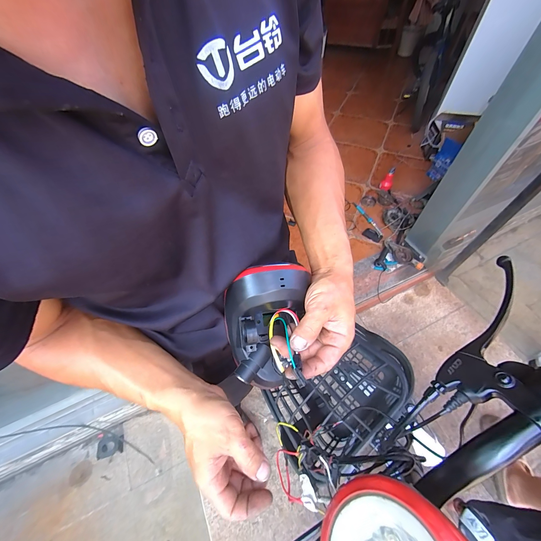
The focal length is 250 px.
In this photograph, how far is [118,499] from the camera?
2.882 ft

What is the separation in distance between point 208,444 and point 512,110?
48.74 inches

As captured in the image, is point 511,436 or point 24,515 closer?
point 511,436

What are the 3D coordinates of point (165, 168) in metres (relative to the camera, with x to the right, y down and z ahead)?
(-0.075, -0.073, 0.179)

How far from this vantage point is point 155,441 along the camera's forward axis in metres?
0.957

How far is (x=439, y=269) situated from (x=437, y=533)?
1345 millimetres

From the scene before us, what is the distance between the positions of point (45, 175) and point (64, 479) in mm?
1251

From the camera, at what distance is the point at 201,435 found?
246mm

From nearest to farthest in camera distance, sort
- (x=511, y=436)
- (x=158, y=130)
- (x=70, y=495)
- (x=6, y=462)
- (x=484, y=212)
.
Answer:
(x=158, y=130) → (x=511, y=436) → (x=6, y=462) → (x=70, y=495) → (x=484, y=212)

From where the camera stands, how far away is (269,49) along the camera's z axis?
19.6cm

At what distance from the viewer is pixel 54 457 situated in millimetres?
930

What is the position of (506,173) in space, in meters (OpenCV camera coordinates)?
(1.050, -0.432, 1.122)

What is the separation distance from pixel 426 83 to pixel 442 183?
95.1 centimetres

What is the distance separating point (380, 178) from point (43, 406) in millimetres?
1965

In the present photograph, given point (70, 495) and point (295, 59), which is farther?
point (70, 495)

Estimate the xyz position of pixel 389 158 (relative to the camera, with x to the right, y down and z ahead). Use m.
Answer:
(0.800, -0.756, 1.700)

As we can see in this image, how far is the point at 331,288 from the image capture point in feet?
0.909

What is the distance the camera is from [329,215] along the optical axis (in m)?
0.325

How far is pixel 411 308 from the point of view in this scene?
1273 mm

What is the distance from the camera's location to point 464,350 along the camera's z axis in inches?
9.18

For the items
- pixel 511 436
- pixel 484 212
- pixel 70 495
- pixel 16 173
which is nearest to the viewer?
pixel 16 173

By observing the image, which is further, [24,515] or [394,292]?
[394,292]

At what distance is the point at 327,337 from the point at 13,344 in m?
0.283
